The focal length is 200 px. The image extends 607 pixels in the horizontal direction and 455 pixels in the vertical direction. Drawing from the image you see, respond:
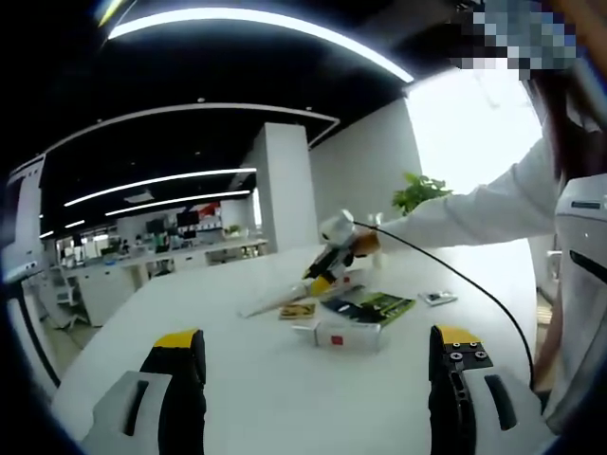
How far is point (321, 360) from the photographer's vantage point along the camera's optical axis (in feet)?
0.71

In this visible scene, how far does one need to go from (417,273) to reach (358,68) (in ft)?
8.62

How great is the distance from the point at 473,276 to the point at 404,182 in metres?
2.44

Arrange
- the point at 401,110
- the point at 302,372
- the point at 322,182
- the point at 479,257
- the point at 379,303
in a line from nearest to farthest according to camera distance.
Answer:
the point at 302,372
the point at 379,303
the point at 479,257
the point at 401,110
the point at 322,182

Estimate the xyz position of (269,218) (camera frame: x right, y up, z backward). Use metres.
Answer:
(-0.654, 0.318, -3.066)

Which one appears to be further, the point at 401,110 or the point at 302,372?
the point at 401,110

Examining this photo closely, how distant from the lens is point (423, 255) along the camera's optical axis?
65.0cm

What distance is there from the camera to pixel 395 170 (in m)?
2.56

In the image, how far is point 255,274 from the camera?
2.357 feet

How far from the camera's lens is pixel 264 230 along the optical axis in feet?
10.93

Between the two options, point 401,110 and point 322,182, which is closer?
point 401,110

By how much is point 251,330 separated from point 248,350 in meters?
0.06

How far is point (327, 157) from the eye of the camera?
372.1 centimetres

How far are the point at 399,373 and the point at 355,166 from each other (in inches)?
132.43

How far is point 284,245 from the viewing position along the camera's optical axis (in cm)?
300.8

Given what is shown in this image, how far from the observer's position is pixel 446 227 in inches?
12.32

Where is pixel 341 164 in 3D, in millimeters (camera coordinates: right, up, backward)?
(537, 1345, -3438)
